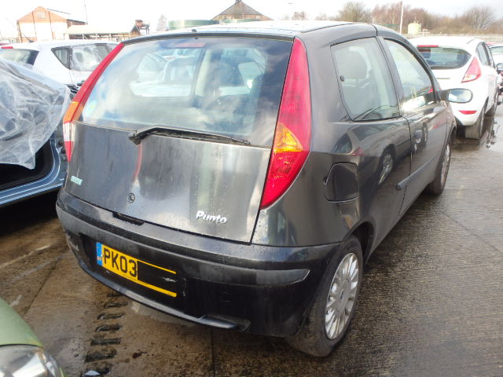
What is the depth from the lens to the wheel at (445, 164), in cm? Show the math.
Edge pixels: (448, 143), (442, 185)
Real span across the line of sight ≈ 38.7 cm
Span in pixels = √((448 − 442)² + (185 − 143)²) = 42 px
Focal length ≈ 410 px
Depth = focal length × real span ÷ span in pixels = 410 × 38.7 ÷ 42 = 377.8 cm
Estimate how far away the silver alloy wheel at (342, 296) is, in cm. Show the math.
Edge pixels: (353, 253), (330, 339)
Real span across the line of sight ≈ 41.2 cm
Span in pixels = √((353 − 330)² + (339 − 253)²) = 89 px
Depth = focal length × real span ÷ span in pixels = 410 × 41.2 ÷ 89 = 189.8 cm
